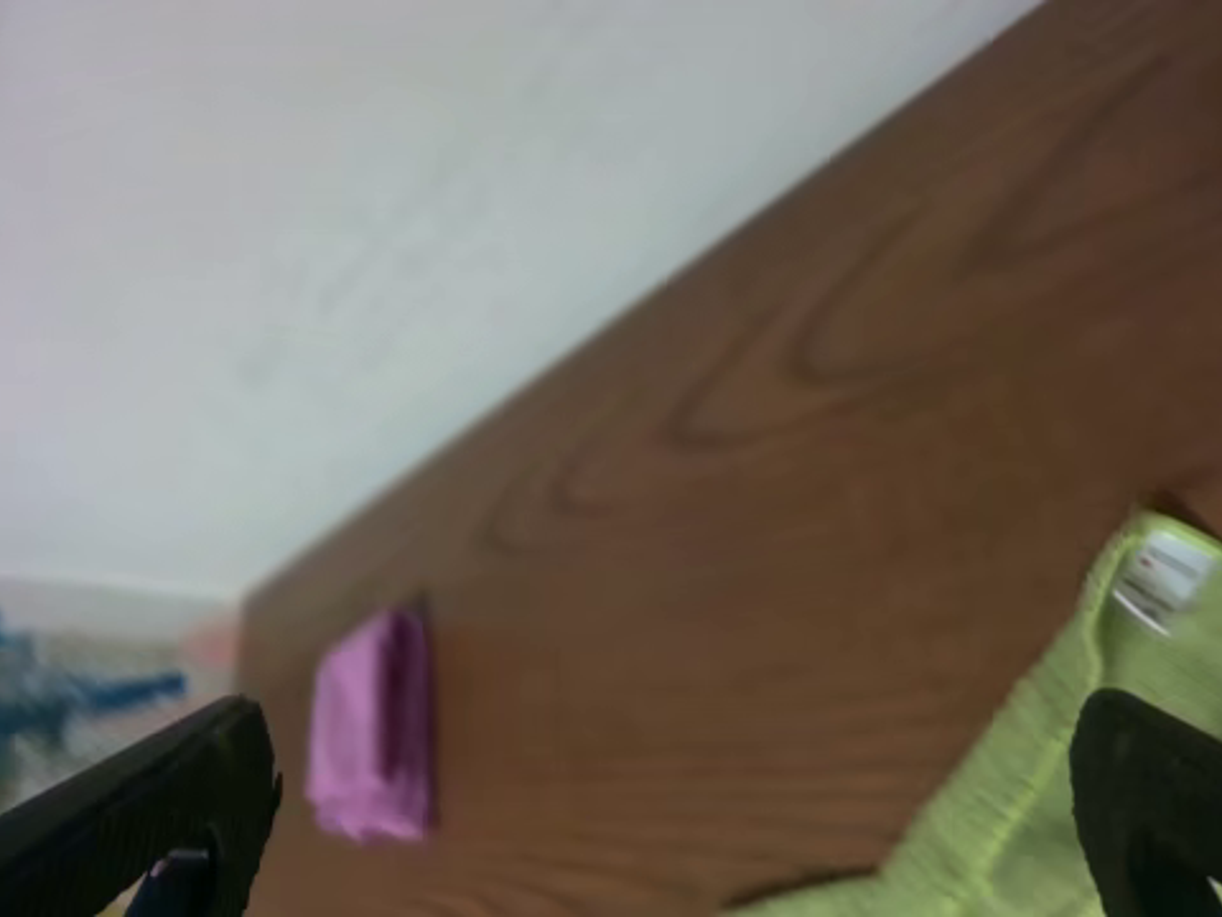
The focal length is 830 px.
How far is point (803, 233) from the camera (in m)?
0.447
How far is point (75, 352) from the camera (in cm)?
60.4
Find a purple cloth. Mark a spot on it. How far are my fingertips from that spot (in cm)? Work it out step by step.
Where the fingertips would meet: pixel (657, 758), depth ≈ 9.5 cm
Purple cloth: pixel (370, 780), depth ≈ 56.3 cm
Forward = object depth - fingertip depth = 56.3 - 9.5 = 46.8 cm
Right of the fingertips ≈ -19.8 cm
Down from the fingertips ≈ 18.8 cm
Distance = √(forward² + right² + down²) = √(46.8² + (-19.8)² + 18.8²) = 54.2 cm
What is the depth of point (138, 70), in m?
0.399
